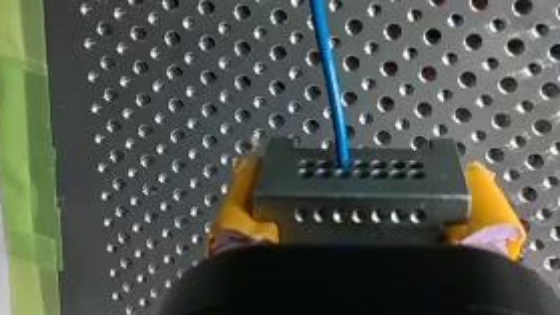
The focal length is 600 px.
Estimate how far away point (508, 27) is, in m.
0.29
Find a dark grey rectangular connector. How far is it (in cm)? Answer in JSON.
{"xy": [384, 201], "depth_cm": 11.1}
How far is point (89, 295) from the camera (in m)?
0.42
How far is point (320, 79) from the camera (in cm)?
32.2
